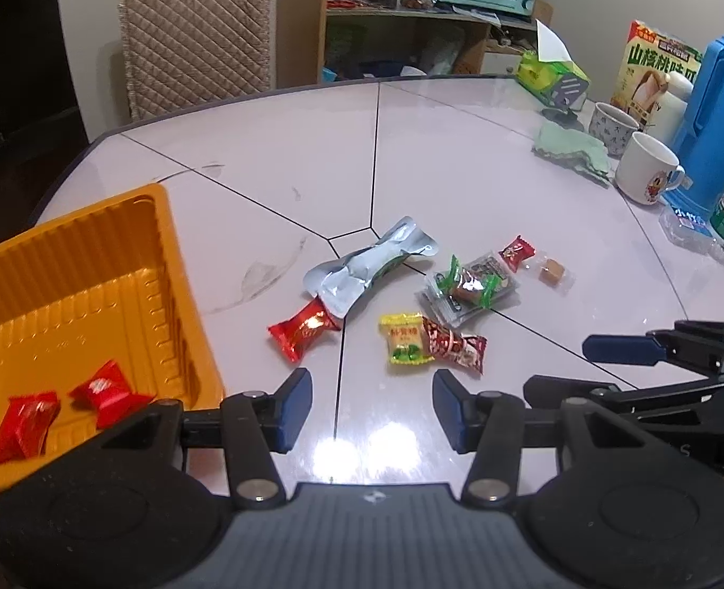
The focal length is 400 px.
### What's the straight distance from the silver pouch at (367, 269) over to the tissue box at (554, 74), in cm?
62.1 cm

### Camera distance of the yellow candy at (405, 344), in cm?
28.0 cm

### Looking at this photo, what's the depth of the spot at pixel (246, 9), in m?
0.861 m

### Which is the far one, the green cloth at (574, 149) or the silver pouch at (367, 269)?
the green cloth

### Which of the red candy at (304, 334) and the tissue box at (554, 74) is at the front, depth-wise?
the red candy

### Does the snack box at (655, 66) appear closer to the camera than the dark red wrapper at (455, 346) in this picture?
no

